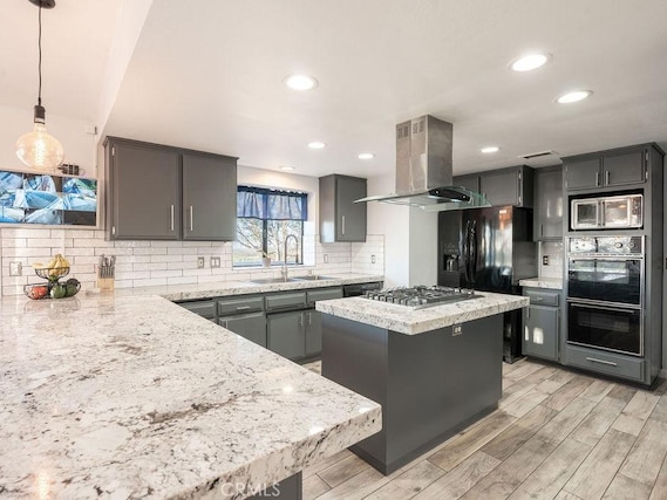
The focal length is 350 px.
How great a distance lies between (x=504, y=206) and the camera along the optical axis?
4003mm

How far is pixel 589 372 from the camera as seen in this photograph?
11.7 feet

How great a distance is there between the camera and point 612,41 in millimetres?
1567

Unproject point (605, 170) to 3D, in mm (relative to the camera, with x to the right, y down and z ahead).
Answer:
(2602, -764, 3410)

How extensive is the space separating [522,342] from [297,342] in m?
2.57

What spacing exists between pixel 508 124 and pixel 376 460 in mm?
2485

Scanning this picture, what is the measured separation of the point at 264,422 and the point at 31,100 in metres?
3.17

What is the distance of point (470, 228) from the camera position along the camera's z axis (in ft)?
14.0

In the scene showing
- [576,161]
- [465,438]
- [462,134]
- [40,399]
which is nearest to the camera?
[40,399]

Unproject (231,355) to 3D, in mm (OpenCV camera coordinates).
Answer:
(-348, 358, 1165)

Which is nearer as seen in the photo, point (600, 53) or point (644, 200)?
point (600, 53)

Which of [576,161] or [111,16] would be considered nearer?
[111,16]

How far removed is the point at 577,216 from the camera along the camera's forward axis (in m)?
3.59

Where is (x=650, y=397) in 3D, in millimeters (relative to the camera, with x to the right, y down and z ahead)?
(2717, 1271, 3071)

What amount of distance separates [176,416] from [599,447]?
275 cm

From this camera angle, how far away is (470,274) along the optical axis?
13.9 feet

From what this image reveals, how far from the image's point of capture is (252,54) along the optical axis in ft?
5.29

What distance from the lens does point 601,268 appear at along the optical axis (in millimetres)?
3444

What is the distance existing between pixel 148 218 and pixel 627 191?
14.5 ft

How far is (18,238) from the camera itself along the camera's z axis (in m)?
2.63

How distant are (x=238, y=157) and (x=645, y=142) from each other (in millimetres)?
3742

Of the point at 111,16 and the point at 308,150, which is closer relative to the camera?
the point at 111,16

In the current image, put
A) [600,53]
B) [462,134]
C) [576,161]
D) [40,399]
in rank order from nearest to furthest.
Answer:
[40,399]
[600,53]
[462,134]
[576,161]
